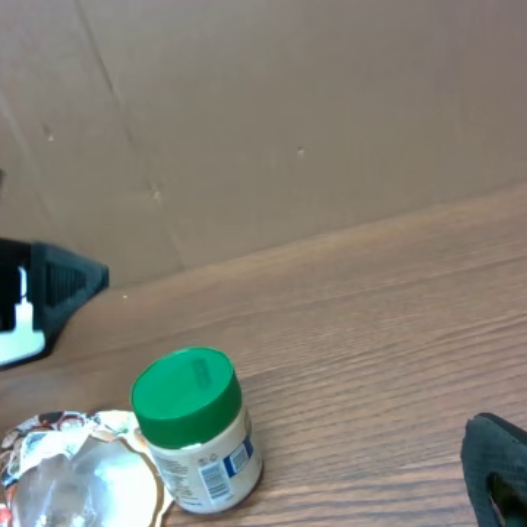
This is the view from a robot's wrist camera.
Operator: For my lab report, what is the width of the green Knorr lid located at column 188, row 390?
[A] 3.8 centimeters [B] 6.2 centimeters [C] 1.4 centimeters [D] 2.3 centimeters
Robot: [B] 6.2 centimeters
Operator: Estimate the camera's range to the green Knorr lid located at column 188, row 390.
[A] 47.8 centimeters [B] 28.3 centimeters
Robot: [B] 28.3 centimeters
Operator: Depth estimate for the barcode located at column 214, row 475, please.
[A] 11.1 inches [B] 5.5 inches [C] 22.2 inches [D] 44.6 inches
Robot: [A] 11.1 inches
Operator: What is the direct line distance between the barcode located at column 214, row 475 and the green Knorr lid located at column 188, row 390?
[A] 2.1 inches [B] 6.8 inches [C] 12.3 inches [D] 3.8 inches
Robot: [A] 2.1 inches
